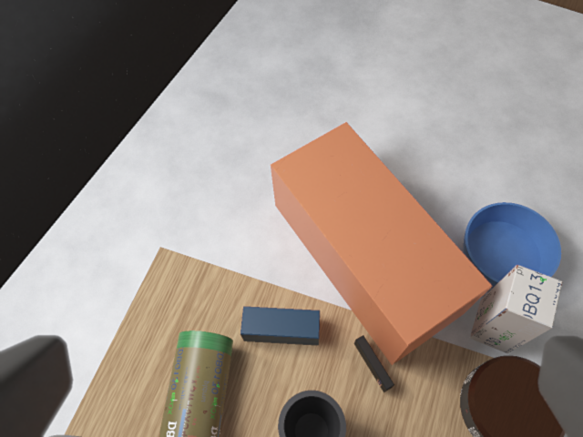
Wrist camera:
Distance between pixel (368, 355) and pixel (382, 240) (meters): 0.11m
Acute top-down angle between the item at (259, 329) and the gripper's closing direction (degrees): 3 deg
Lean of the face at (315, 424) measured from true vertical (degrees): 90 deg
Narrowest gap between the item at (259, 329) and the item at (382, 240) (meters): 0.03m
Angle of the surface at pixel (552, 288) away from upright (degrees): 90 deg
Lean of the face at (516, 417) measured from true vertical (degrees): 90 deg
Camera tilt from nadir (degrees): 27 deg
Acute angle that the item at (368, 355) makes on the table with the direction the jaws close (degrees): 61 deg
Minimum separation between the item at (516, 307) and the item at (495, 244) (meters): 0.01m
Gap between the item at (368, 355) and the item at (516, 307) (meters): 0.09m
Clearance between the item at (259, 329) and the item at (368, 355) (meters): 0.03m
